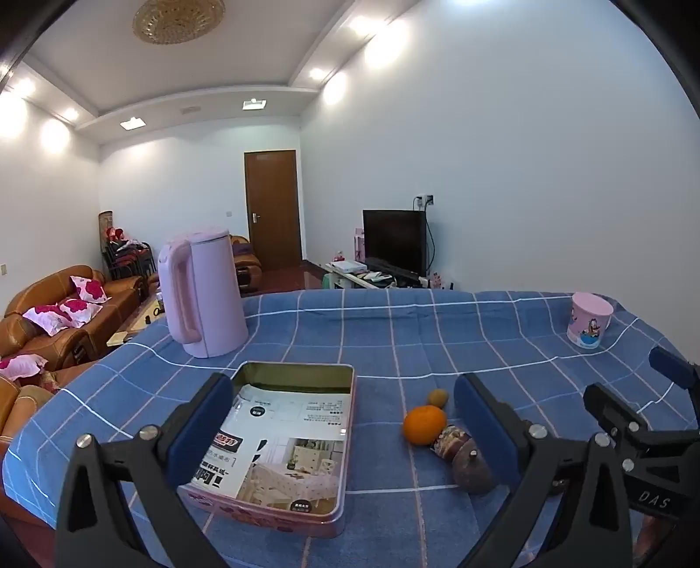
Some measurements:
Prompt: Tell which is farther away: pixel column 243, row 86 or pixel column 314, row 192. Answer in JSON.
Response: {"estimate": "pixel column 314, row 192"}

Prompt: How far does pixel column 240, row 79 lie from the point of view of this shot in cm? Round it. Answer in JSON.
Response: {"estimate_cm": 237}

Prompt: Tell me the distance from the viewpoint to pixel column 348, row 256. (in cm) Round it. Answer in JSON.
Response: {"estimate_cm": 306}

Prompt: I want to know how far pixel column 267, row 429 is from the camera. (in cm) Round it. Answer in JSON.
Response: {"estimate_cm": 27}

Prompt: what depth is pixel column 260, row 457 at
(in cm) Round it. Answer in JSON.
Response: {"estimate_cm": 23}

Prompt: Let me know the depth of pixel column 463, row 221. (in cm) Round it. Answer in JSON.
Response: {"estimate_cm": 146}

